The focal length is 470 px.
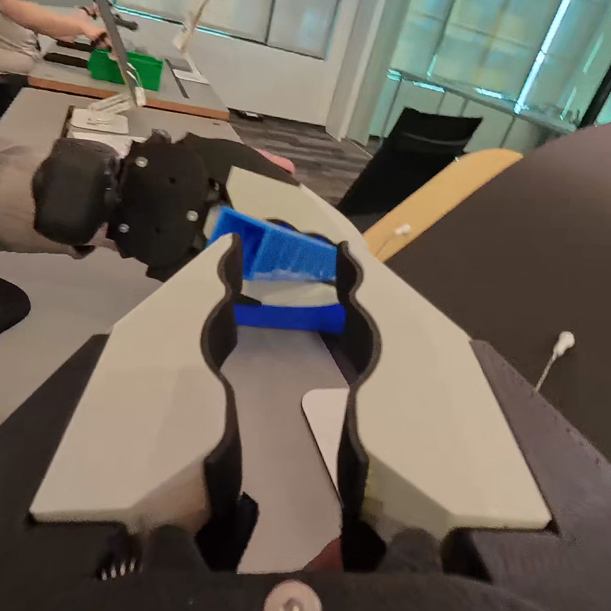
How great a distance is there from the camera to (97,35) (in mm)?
1885

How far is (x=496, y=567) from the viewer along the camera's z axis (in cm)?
6.0

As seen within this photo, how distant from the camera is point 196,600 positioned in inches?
2.02

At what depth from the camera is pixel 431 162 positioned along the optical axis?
150.2 centimetres

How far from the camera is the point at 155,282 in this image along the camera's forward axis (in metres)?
0.711

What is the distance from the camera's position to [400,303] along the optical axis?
105 millimetres

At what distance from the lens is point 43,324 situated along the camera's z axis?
22.37 inches

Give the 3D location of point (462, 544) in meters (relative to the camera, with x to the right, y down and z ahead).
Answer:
(0.020, 0.031, 0.064)

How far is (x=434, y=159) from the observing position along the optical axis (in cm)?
148.4

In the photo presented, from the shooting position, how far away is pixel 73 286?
65.2cm
